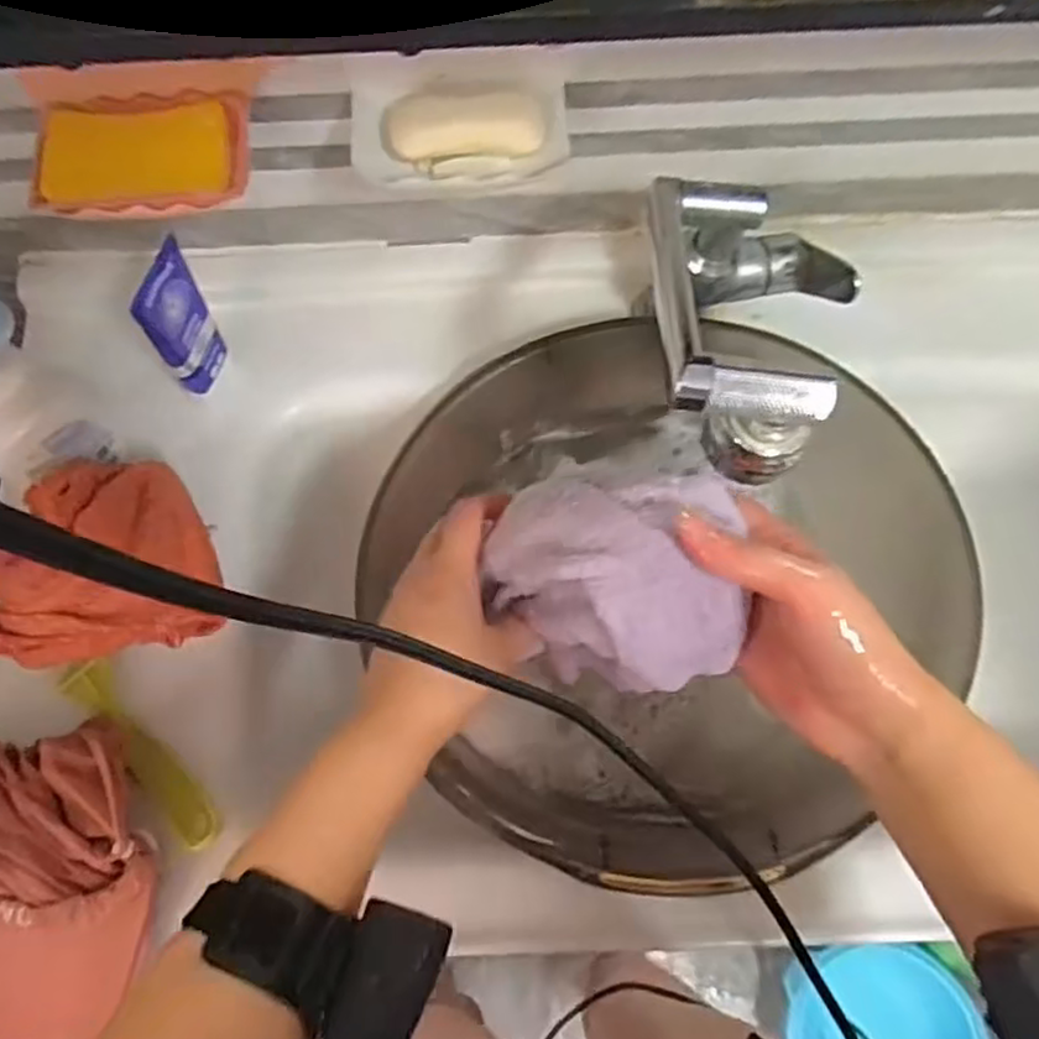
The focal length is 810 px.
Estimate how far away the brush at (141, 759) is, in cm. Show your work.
Opposite edges: (73, 666), (211, 842)
Physical size across the view ~ 14.5 cm
Size in the image = sqrt((211 - 73)**2 + (842 - 666)**2) = 224 px
Distance from the camera = focal length * physical size / size in the image = 810 * 14.5 / 224 = 52.4 cm
